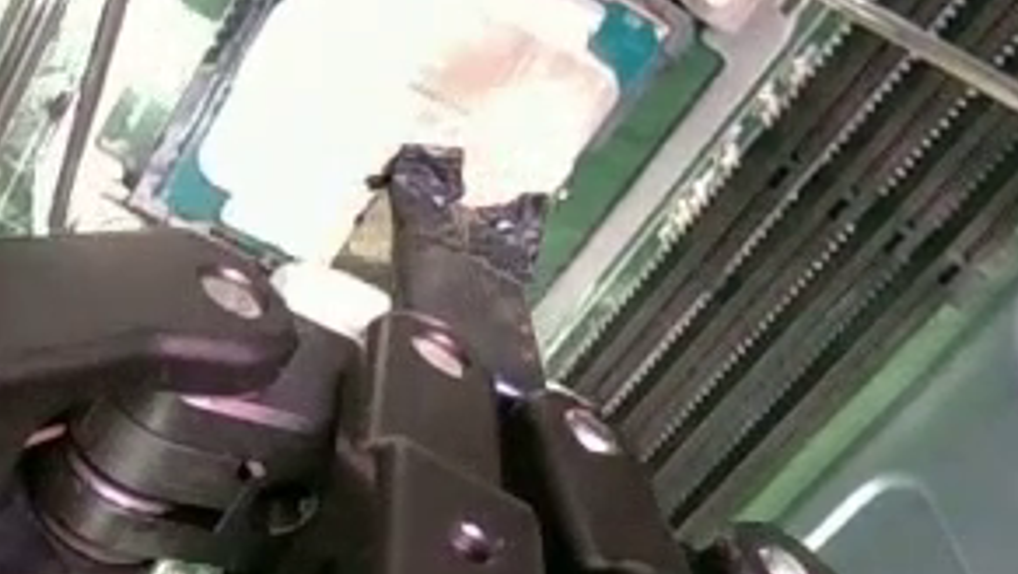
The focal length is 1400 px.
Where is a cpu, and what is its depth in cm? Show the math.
Pixel: (376, 85)
Endpoints: (263, 25), (530, 192)
Size in the image = sqrt((530 - 263)**2 + (192 - 25)**2) = 315 px
Physical size ~ 4.1 cm
Depth = focal length * physical size / size in the image = 1400 * 4.1 / 315 = 18.2 cm
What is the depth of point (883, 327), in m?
0.20
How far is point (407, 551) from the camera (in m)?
0.09
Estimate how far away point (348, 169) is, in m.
0.18
